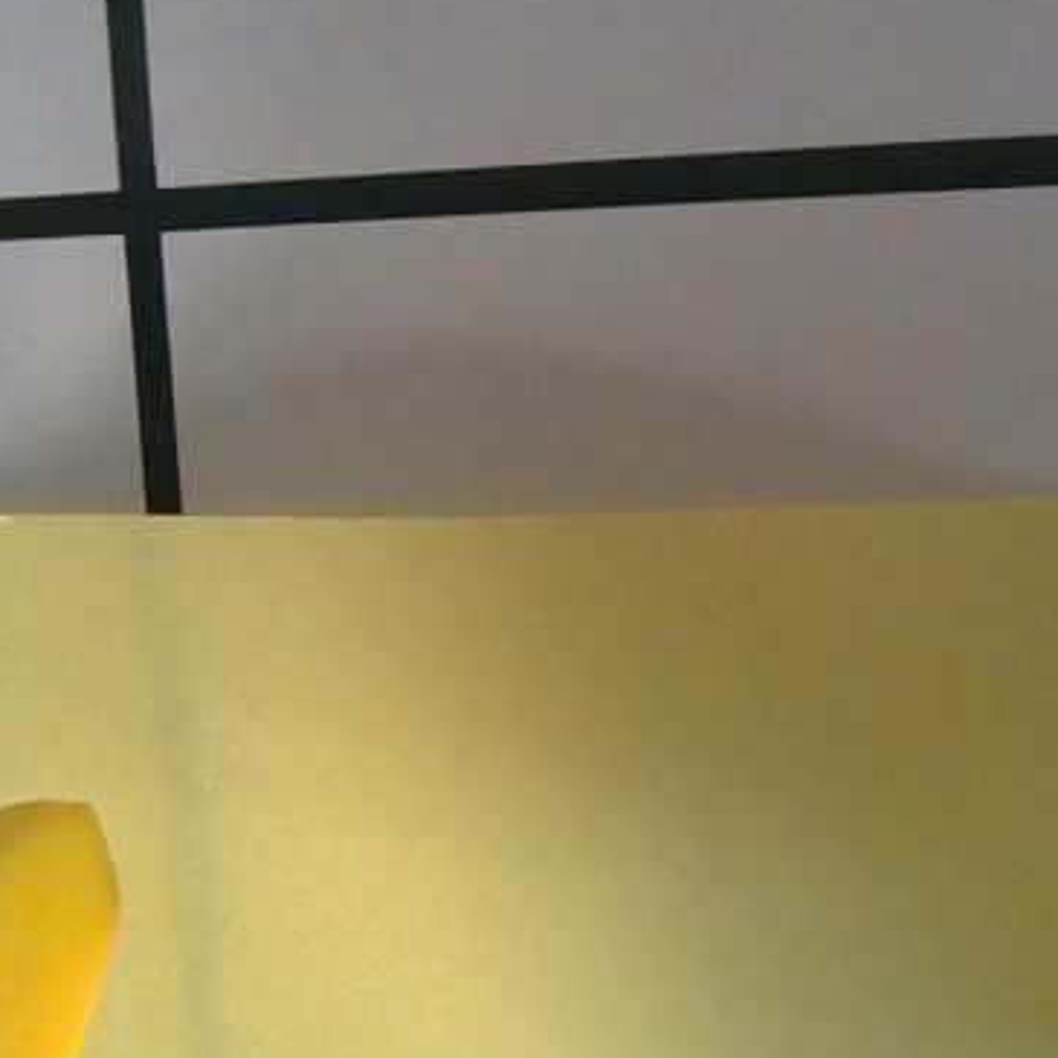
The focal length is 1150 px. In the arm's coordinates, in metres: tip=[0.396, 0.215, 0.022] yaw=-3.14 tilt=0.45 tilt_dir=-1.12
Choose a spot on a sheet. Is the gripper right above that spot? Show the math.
Sheet: at (642, 801)
Going straight down, the gripper lands at: (686, 809)
Offset right in the picture ≈ -0.004 m
Offset up in the picture ≈ 0.001 m
Picture right, in the arm's axes = (cos(yaw), sin(yaw)) = (cos(-3.14), sin(-3.14)) = (-1.000, -0.002)
Picture up, in the arm's axes = (-sin(yaw), cos(yaw)) = (0.002, -1.000)
Move = offset right × picture right + offset up × picture up = -0.004 × (-1.000, -0.002) + 0.001 × (0.002, -1.000) = (0.004, -0.001) m
New position = tip + move = (0.396, 0.215) + (0.004, -0.001) = (0.400, 0.214) m
Distance to move = √(0.004² + (-0.001)²) = 0.004 m
Lined up (within 0.02 m)? 0.004 < 0.02, so yes
